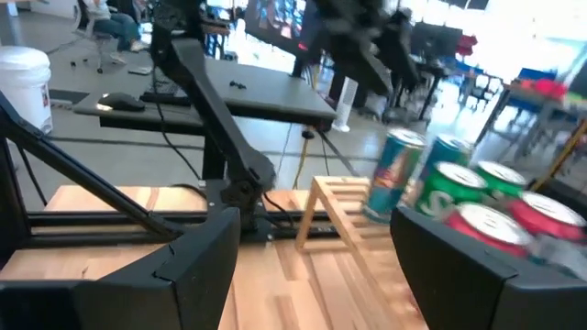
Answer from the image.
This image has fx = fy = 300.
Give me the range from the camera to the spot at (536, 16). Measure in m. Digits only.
4.048

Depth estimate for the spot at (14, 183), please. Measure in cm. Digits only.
42.3

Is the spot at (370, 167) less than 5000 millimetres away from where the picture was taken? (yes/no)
yes

